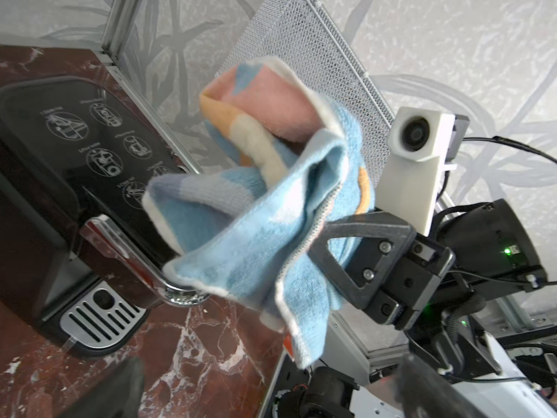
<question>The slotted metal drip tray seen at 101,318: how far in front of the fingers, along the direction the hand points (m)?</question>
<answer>around 0.18 meters</answer>
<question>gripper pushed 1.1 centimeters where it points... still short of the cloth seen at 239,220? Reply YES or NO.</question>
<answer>YES</answer>
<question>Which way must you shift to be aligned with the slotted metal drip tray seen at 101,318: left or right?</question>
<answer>left</answer>
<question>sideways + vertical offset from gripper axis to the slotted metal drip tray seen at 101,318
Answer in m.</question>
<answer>left by 0.22 meters; down by 0.16 meters</answer>
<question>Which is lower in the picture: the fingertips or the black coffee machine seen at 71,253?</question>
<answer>the fingertips</answer>
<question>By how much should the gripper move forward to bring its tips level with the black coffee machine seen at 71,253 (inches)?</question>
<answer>around 4 inches</answer>
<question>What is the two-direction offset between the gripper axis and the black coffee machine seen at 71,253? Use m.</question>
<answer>left by 0.16 meters; down by 0.02 meters</answer>
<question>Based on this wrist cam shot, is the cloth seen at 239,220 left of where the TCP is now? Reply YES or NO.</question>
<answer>YES</answer>
